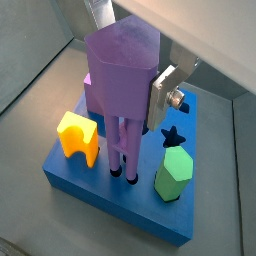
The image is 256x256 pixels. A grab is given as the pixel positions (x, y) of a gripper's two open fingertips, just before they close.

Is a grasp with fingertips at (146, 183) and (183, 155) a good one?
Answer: Yes

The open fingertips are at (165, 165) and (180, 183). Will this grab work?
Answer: No

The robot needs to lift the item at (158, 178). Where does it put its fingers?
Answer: [[153, 159], [190, 195]]

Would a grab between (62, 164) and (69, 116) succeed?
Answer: Yes

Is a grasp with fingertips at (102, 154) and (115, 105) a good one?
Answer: No

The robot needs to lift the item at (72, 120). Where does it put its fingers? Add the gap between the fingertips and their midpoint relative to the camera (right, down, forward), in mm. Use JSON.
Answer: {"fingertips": [[50, 143], [104, 129]], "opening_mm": 82, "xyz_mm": [-71, 9, 241]}

